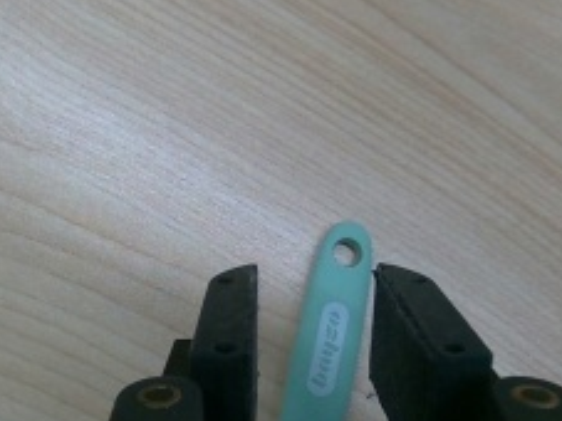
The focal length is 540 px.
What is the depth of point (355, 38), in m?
0.156
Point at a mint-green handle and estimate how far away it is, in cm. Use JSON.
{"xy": [325, 355], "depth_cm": 14.6}
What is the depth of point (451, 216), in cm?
15.4
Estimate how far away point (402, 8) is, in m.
0.157
